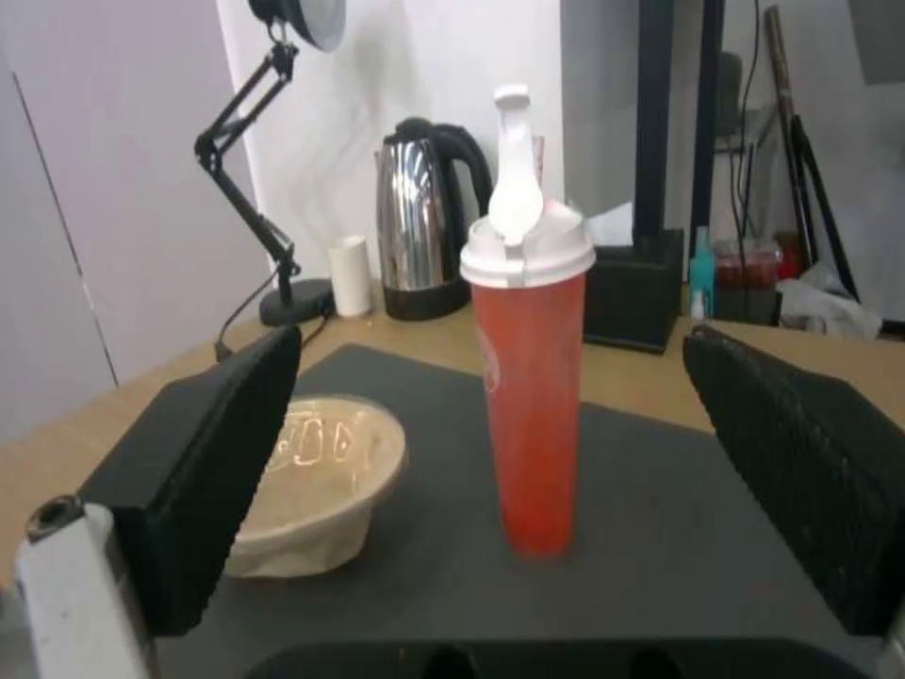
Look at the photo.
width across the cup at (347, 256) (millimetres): 66
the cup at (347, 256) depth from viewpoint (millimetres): 769
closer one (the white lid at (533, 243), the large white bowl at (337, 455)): white lid
